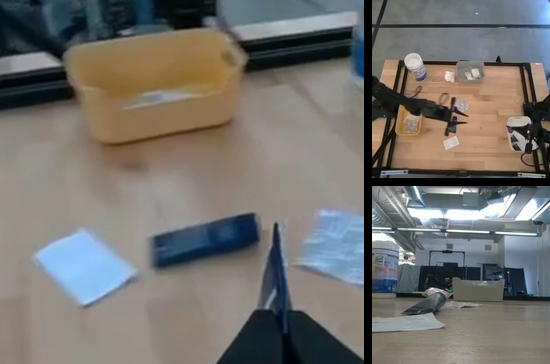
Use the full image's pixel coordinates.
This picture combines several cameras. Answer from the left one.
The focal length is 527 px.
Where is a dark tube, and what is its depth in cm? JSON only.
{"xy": [203, 240], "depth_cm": 47.9}
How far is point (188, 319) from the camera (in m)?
0.43
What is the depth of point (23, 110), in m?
0.71
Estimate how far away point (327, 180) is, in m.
0.58
